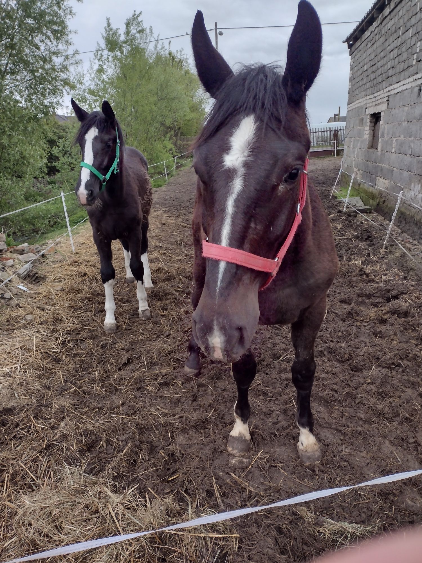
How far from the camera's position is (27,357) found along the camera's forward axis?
3.34 metres

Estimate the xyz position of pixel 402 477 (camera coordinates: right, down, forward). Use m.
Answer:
(1.01, 1.03, 1.72)

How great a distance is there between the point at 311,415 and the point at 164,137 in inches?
727

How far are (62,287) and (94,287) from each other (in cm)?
46

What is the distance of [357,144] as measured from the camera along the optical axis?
961cm

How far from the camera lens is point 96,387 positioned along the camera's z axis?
2.98m

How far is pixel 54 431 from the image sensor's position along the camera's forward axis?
2.50m

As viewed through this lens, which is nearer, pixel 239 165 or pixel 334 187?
pixel 239 165

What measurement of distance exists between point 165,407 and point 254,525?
1.12 metres

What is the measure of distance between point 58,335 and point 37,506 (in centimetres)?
201

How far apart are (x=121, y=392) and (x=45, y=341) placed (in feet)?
4.26

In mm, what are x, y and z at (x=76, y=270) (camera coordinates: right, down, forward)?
(-2130, -167, 5168)

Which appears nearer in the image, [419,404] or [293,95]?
[293,95]

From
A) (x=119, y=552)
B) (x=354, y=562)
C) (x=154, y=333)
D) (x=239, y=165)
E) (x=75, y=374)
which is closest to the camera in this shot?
(x=354, y=562)

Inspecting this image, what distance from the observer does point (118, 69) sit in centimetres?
1329

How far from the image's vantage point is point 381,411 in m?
2.51

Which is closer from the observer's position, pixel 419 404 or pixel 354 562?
pixel 354 562

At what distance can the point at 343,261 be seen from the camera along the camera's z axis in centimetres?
509

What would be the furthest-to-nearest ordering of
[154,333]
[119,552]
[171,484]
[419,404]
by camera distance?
[154,333] > [419,404] > [171,484] > [119,552]

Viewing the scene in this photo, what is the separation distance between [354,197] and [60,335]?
7.99 meters

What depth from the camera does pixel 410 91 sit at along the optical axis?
6.07 m

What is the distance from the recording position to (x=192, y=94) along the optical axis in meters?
24.3

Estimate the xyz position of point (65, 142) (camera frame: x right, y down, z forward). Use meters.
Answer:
(-5.48, -5.23, 12.31)
